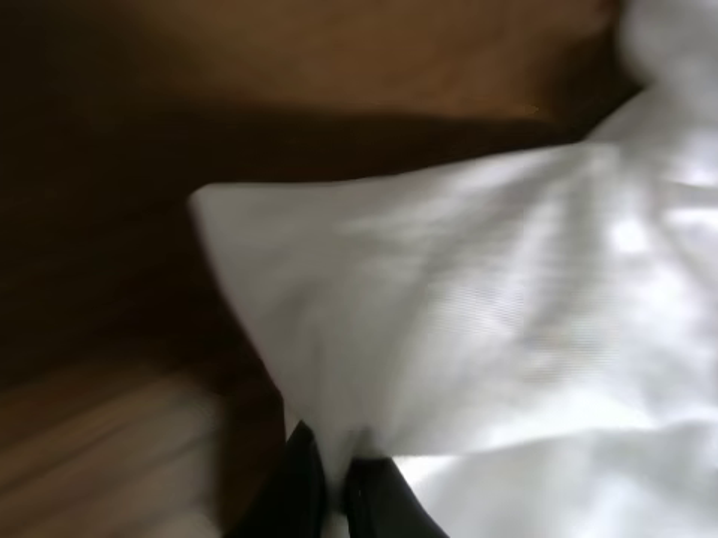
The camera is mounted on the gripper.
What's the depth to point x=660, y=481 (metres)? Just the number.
0.164
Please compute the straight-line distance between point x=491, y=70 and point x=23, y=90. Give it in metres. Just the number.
0.136
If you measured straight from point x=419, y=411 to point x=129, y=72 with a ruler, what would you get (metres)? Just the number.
0.117
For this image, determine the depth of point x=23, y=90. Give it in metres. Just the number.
0.113
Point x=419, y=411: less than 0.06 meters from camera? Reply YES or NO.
NO
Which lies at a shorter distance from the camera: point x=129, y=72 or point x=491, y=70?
point x=129, y=72
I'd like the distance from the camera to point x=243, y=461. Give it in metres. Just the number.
0.136
